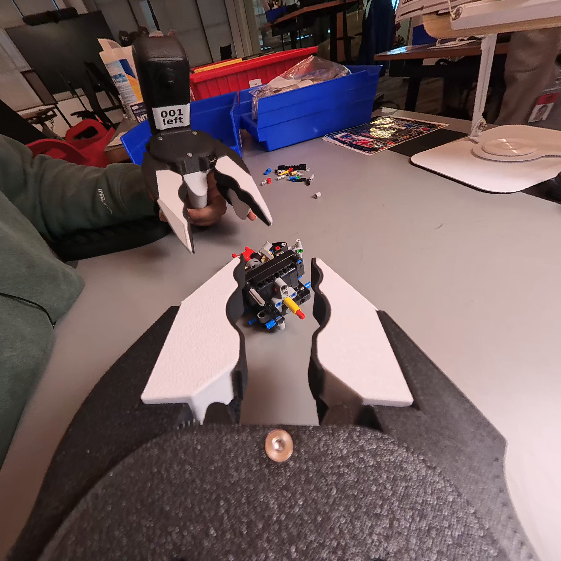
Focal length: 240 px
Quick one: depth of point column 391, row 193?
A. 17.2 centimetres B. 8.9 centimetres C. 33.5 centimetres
C
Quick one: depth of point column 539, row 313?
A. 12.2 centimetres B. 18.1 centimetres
B
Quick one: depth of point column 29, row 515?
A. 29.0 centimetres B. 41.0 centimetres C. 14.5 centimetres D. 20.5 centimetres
C
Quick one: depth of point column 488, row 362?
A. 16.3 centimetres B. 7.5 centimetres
A
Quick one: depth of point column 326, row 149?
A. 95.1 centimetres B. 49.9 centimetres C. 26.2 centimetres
B
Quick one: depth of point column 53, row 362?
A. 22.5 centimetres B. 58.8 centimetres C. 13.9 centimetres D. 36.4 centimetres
A
